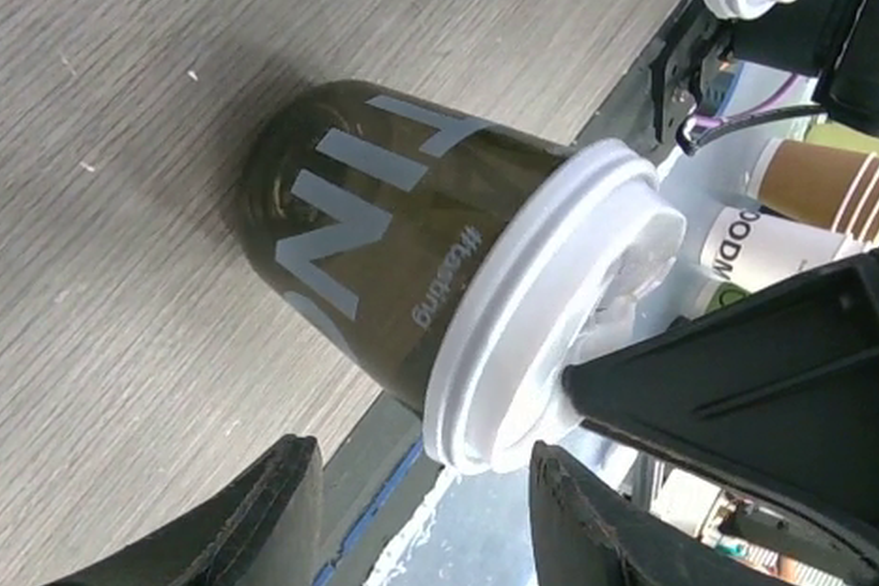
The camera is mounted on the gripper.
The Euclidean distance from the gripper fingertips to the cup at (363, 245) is 2.0 inches.
